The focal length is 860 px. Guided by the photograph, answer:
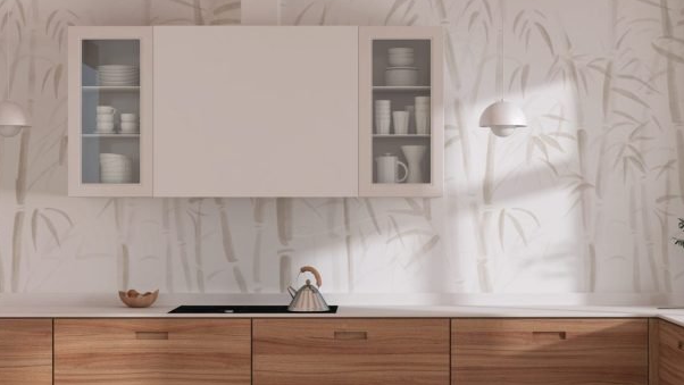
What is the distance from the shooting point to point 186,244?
431cm

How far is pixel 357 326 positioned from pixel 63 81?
195cm

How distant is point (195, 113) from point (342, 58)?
72 centimetres

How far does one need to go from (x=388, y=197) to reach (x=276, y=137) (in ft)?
1.96

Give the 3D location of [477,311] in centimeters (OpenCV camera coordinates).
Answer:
(61, 54, 384)

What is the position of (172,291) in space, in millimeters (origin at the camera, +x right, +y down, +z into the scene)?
(-846, 495, 4304)

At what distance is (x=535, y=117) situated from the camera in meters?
4.28

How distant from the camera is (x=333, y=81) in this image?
3.95 metres

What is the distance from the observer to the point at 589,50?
428 centimetres

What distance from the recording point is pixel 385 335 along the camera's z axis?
3.75m

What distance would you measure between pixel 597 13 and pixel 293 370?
2.30 meters

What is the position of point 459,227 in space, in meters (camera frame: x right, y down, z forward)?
(0.59, 0.18, 4.28)

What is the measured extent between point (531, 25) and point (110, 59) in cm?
204

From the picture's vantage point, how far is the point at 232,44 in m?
3.97

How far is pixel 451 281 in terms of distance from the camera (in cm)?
427

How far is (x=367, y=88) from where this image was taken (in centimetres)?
395

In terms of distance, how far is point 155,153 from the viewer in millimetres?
3946

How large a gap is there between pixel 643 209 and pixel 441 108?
46.5 inches
